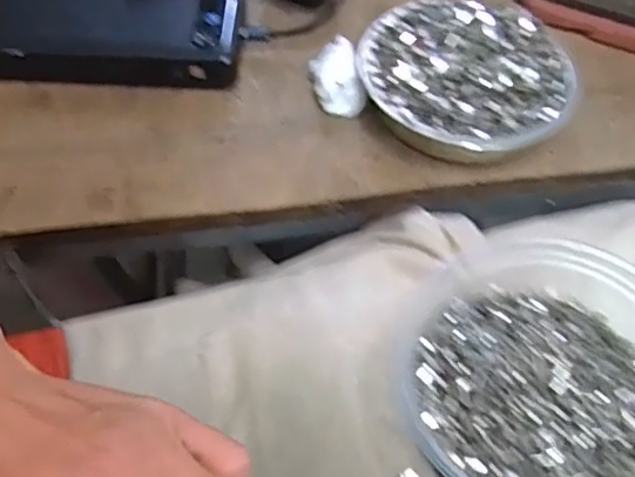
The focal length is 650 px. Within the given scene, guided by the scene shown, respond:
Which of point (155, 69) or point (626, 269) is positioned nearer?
point (626, 269)

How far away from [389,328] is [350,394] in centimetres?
4.1

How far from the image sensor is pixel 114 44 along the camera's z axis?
0.389m

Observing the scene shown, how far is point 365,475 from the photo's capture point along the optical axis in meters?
0.293

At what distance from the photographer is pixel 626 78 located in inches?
16.07

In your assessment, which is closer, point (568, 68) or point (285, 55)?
point (568, 68)

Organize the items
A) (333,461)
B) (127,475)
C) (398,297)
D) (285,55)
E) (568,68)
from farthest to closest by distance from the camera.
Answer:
(285,55)
(568,68)
(398,297)
(333,461)
(127,475)

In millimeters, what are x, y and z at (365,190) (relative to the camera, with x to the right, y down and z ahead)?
(26, -26, 359)

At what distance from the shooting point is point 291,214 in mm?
356

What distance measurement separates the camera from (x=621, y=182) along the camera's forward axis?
0.379 metres

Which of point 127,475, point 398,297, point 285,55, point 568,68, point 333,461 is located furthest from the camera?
point 285,55

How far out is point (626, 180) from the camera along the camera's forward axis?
14.94 inches

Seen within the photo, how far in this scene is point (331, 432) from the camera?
303mm

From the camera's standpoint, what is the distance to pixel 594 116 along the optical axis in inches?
15.16

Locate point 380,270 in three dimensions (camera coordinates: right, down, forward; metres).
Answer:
(0.035, 0.018, 0.357)

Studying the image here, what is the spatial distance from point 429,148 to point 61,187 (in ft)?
0.659

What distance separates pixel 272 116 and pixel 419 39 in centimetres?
9.5

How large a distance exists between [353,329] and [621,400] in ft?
0.417

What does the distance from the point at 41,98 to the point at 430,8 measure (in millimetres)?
240

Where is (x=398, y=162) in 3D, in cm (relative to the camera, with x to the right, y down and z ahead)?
(4.5, -4.2, 36.7)

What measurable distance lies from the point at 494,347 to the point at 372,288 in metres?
0.077

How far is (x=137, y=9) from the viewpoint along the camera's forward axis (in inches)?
15.82

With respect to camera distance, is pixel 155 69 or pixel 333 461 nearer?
pixel 333 461
